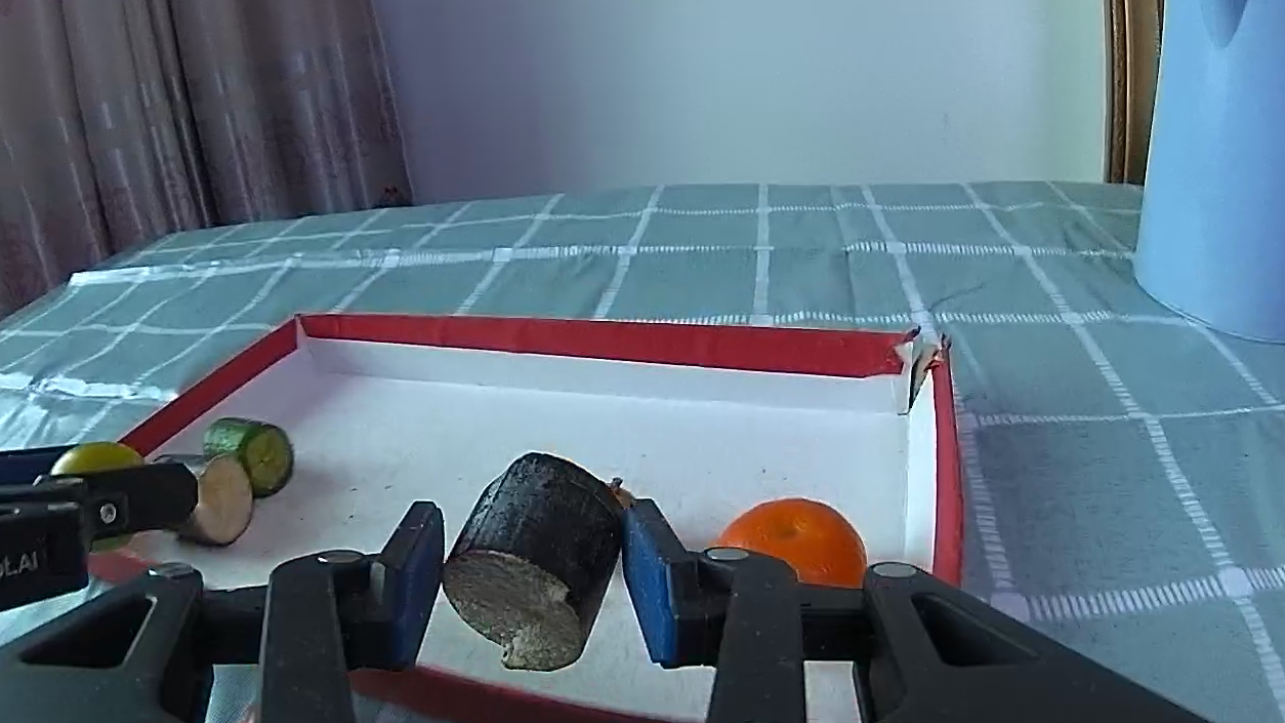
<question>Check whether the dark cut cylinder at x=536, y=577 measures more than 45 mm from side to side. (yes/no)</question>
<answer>No.</answer>
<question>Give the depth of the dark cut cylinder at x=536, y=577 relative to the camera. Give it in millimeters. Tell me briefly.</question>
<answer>Its depth is about 127 mm.</answer>
